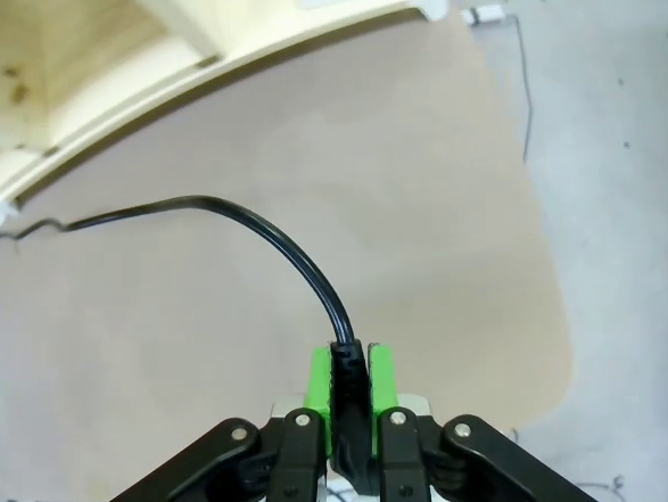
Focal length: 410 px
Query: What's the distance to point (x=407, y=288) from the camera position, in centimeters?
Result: 37.1
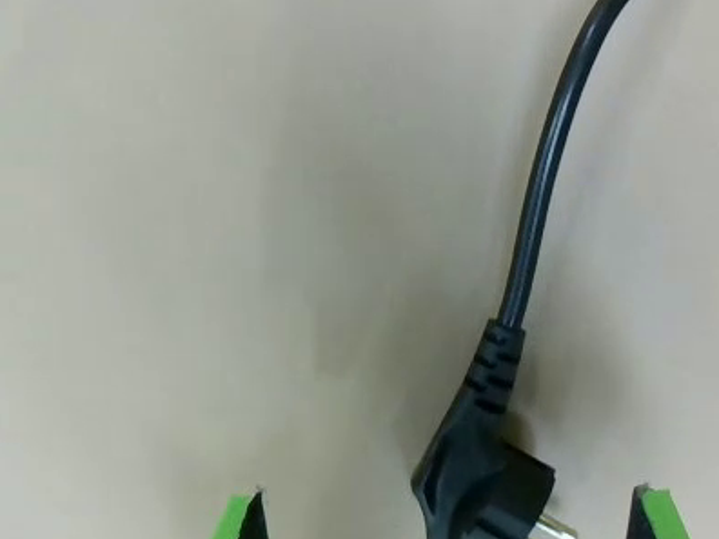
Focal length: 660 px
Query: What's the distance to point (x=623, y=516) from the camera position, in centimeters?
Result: 18.9
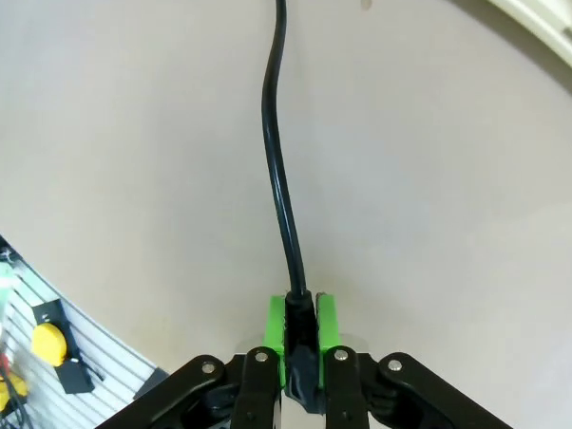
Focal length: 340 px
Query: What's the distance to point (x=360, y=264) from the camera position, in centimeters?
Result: 25.2
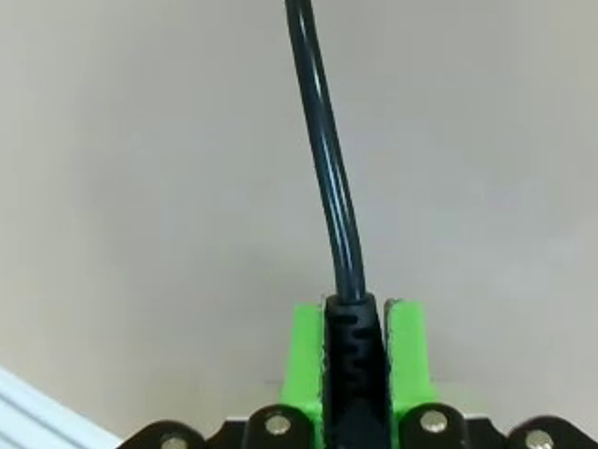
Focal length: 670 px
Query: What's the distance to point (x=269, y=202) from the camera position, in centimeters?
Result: 34.0
